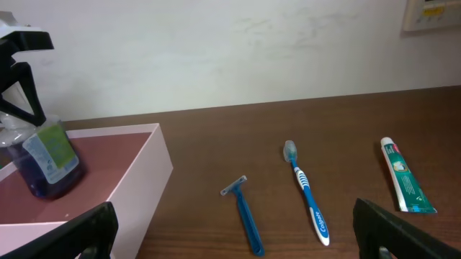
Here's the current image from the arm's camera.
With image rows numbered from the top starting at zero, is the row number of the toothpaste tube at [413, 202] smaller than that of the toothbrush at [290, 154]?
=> no
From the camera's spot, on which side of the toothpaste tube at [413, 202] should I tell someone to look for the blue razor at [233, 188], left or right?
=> left
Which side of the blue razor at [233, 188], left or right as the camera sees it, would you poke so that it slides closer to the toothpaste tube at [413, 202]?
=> left
